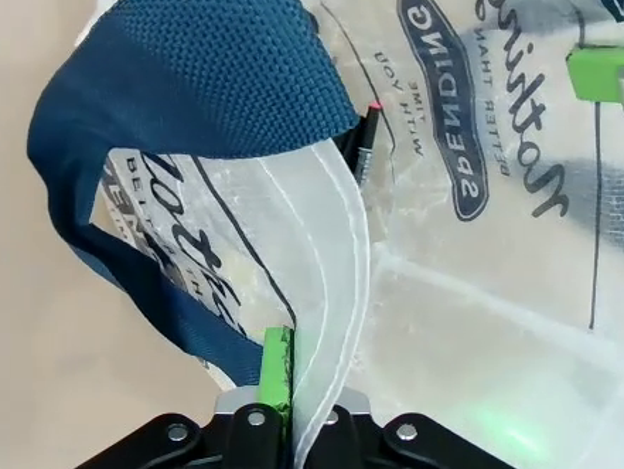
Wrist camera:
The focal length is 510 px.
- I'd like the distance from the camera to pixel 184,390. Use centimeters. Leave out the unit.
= 42
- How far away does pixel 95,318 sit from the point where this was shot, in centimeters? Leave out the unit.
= 39
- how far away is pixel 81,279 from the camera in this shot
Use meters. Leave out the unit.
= 0.38
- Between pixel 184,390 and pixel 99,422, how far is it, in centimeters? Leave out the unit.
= 8
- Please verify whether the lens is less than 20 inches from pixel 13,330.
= Yes
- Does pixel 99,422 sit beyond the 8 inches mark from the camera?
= Yes
